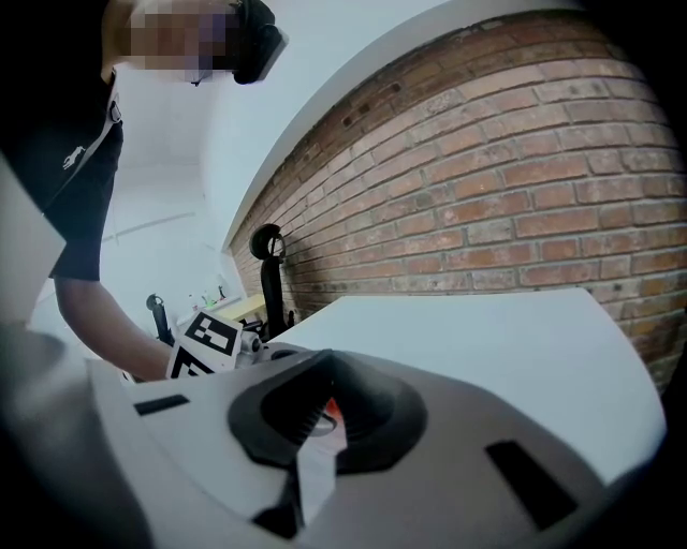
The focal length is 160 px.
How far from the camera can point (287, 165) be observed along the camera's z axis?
671mm

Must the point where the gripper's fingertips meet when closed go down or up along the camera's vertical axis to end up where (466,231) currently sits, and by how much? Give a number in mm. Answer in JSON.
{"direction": "up", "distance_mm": 157}

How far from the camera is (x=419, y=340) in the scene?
29.2 centimetres

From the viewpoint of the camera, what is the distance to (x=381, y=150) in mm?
397

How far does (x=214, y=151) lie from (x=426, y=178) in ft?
5.638

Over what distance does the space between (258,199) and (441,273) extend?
1124mm

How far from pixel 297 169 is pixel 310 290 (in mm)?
593

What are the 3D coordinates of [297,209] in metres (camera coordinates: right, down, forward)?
(-0.214, -0.304, 0.724)

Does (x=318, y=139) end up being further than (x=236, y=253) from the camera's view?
No

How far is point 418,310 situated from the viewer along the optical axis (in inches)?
15.78

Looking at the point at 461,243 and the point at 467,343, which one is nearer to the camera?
the point at 467,343

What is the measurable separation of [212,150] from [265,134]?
1217 millimetres

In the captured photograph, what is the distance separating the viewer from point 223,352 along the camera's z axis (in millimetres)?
129

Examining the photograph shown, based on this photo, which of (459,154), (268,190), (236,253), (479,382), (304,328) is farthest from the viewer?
(236,253)

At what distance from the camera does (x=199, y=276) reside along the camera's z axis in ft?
5.329

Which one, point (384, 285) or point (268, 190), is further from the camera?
point (268, 190)

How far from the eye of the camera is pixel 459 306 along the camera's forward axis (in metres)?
0.342

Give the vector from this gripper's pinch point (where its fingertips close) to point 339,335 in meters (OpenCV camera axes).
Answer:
(-0.002, 0.107, 0.302)

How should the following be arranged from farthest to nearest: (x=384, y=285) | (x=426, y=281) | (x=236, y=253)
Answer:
(x=236, y=253) → (x=384, y=285) → (x=426, y=281)

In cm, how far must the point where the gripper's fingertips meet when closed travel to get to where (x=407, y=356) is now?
22.0

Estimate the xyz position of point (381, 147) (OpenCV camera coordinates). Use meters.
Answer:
(0.111, -0.365, 0.393)

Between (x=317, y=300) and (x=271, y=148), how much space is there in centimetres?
72.8

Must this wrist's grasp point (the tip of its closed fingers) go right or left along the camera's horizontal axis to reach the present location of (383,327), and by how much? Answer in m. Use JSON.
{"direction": "right", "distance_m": 0.106}

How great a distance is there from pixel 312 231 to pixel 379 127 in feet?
1.550

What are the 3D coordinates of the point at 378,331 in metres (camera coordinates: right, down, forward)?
(0.084, 0.139, 0.370)

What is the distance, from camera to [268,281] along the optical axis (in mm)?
591

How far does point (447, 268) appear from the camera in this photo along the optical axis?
15.48 inches
